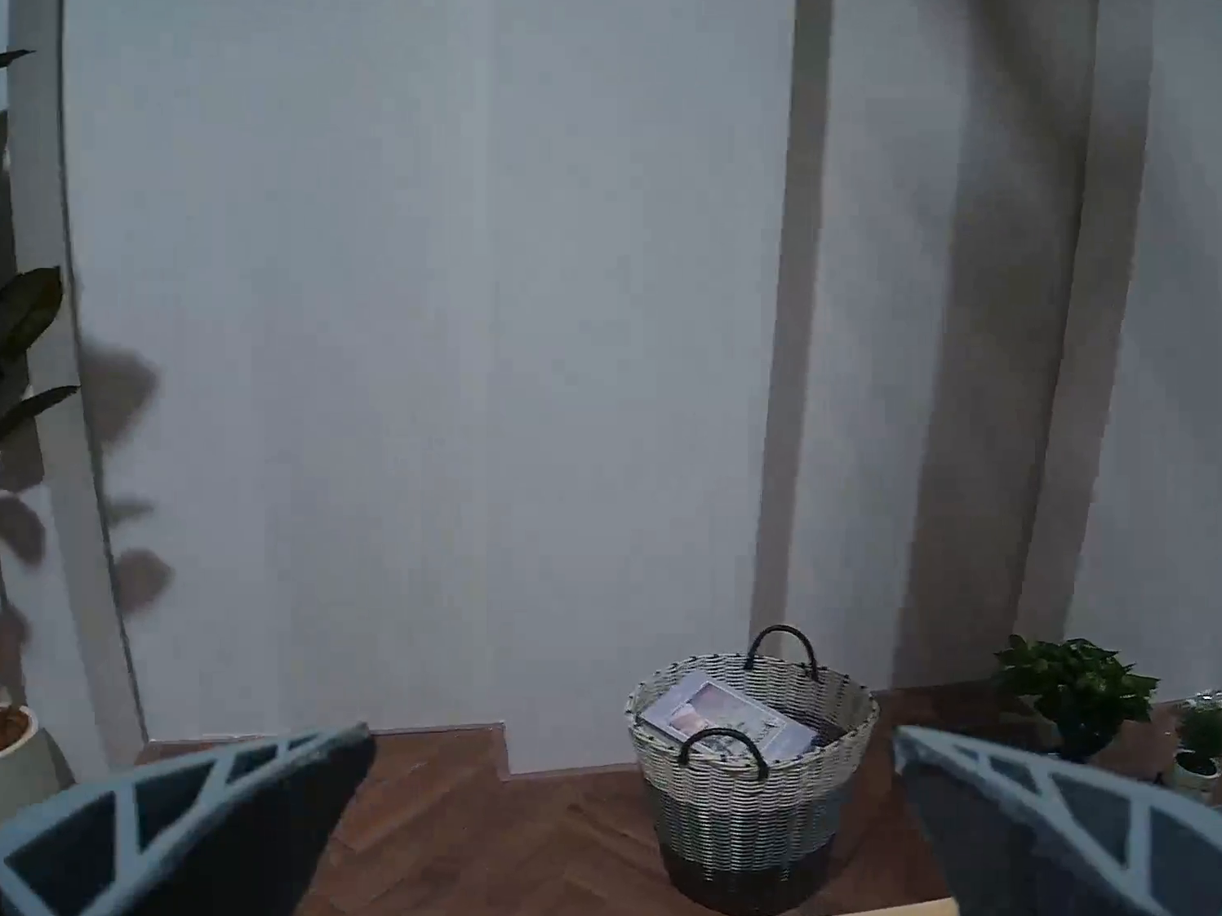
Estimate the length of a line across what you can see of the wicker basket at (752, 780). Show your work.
Actual size ≈ 34.9 cm
Opposite edges: (652, 803), (869, 744)
Size in the image = √((869 − 652)² + (803 − 744)²) = 225 px
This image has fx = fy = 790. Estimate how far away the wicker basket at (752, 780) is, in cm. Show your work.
Depth = focal length × actual size / size in the image = 790 × 34.9 / 225 = 122.5 cm
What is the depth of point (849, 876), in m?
1.33
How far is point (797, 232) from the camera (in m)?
1.60
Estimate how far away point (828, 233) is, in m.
1.62
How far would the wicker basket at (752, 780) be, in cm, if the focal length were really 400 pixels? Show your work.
Depth = focal length × actual size / size in the image = 400 × 34.9 / 225 = 62.0 cm
